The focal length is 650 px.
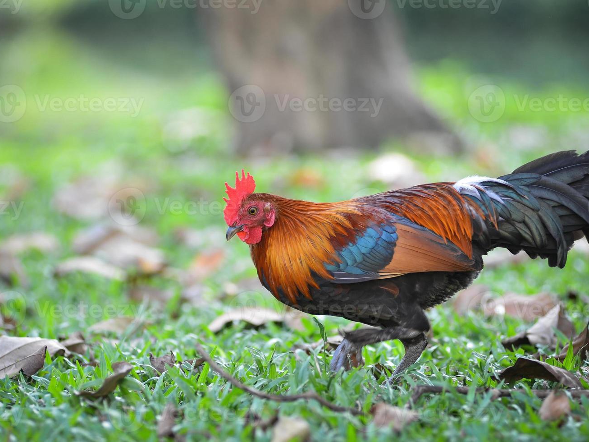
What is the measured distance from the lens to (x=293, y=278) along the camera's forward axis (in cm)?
306

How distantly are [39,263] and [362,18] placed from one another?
497 cm

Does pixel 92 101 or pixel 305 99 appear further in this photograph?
pixel 92 101

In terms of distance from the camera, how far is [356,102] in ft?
27.1

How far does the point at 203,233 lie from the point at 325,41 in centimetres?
328

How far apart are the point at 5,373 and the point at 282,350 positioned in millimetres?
1438

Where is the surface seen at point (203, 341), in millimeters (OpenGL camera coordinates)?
(-538, -713, -3864)

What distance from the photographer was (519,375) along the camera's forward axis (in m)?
3.05

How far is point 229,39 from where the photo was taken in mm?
8250

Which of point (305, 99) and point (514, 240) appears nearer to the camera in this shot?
point (514, 240)

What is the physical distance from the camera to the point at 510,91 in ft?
35.7

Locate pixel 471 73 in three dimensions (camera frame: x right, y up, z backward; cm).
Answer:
(374, 312, -1388)

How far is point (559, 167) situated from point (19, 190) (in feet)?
19.4

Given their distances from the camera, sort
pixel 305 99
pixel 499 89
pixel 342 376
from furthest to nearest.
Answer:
1. pixel 499 89
2. pixel 305 99
3. pixel 342 376

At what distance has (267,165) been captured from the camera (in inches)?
302

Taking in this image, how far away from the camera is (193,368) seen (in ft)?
10.5

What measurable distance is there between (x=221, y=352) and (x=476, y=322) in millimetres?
1617

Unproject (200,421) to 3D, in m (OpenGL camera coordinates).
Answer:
(-0.37, -0.79, -2.56)

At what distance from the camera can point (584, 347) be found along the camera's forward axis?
333 cm

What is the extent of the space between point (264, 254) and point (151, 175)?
4.88 m

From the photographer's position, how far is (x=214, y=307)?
4.54m

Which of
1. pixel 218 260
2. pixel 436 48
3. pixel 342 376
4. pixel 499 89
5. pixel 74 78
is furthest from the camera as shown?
pixel 436 48

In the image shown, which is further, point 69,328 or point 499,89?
point 499,89
